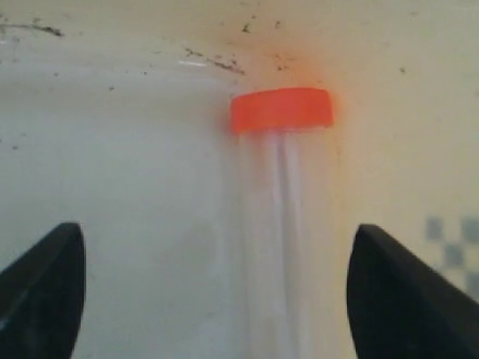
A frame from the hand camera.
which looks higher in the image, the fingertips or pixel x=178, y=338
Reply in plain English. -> In the image, the fingertips appear higher than pixel x=178, y=338.
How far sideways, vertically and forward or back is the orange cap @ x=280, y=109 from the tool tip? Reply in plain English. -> Should be 0.7 in to the right, 0.5 in up and 2.8 in forward.
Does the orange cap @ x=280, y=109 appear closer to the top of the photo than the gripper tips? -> Yes.
